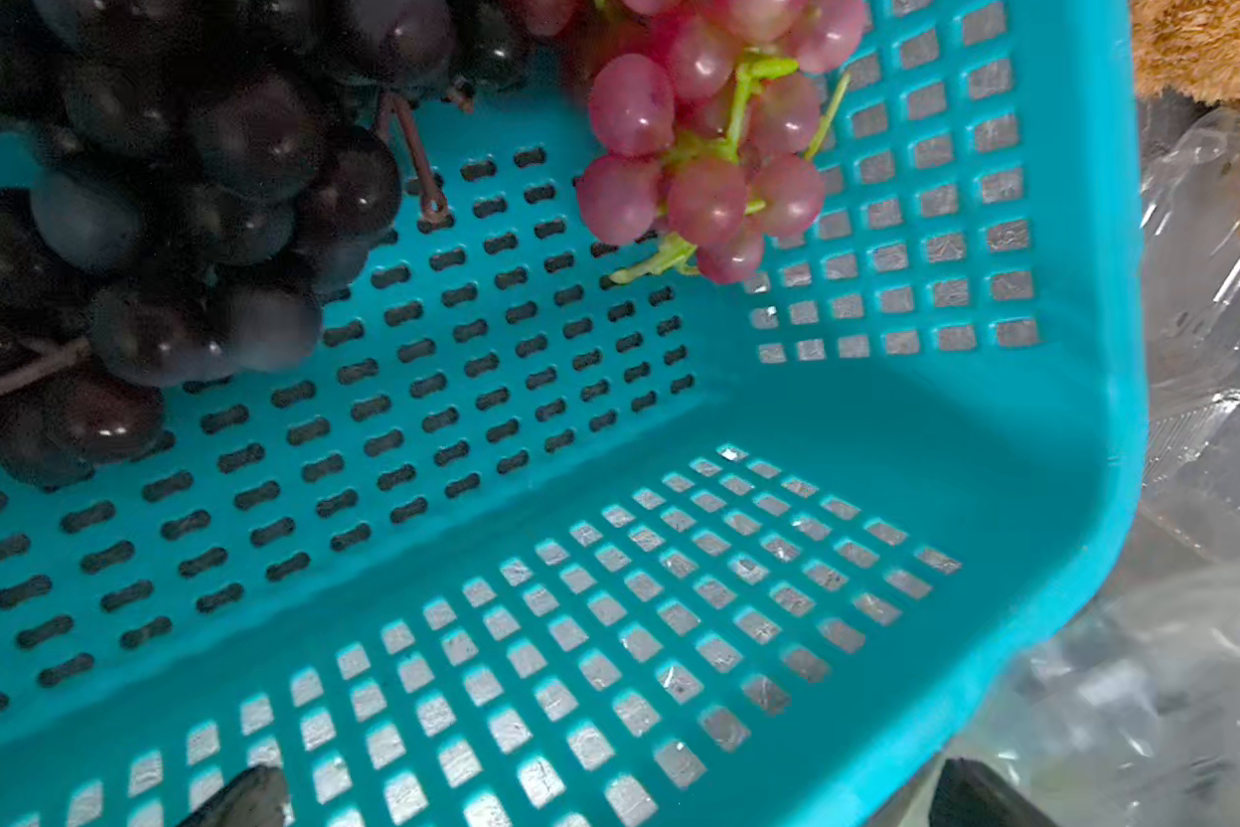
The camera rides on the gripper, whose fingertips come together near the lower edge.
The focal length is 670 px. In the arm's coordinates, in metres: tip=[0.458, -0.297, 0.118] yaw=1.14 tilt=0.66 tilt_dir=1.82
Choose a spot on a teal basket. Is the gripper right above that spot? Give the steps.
Teal basket: pixel (607, 570)
Spot straight below the gripper: (505, 694)
Gap right in the picture: about 0.031 m
Gap up in the picture: about 0.016 m
Picture right, in the arm's axes = (cos(yaw), sin(yaw)) = (cos(1.14), sin(1.14)) = (0.418, 0.909)
Picture up, in the arm's axes = (-sin(yaw), cos(yaw)) = (-0.909, 0.418)
Move = gap right * picture right + gap up * picture up = 0.031 * (0.418, 0.909) + 0.016 * (-0.909, 0.418) = (-0.002, 0.035) m
Target = tip + move = (0.458, -0.297) + (-0.002, 0.035) = (0.456, -0.262) m
Distance to move = sqrt((-0.002)^2 + 0.035^2) = 0.035 m
Lined up (within 0.02 m)? 0.035 >= 0.02, so no
